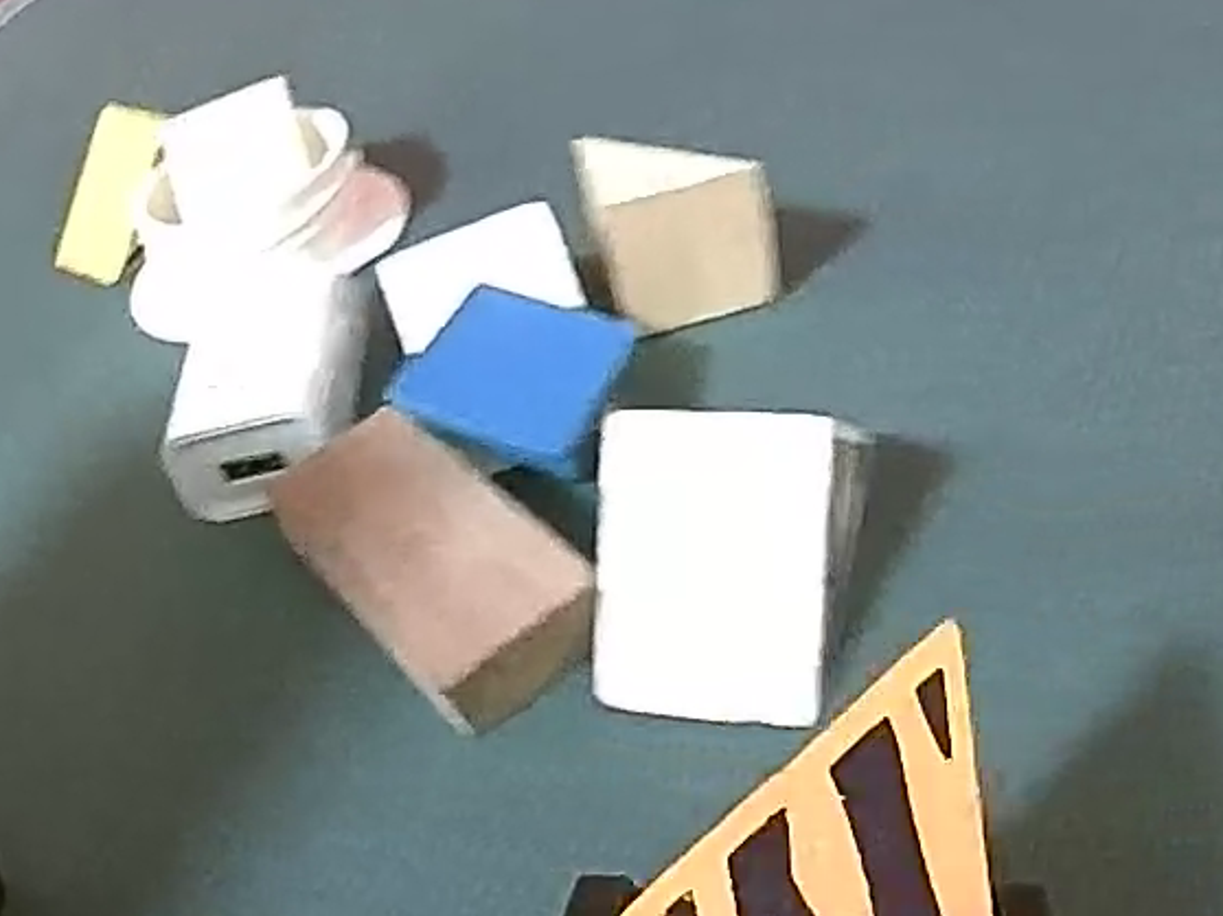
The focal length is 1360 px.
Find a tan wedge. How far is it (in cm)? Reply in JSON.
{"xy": [678, 229], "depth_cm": 23.3}
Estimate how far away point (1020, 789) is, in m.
0.172
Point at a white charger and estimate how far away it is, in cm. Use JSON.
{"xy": [261, 410], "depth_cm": 21.1}
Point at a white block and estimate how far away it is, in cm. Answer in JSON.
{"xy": [715, 564], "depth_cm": 18.5}
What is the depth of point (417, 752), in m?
0.185
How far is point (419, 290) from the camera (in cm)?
22.3
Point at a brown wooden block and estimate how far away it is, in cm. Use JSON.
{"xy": [448, 575], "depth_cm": 19.0}
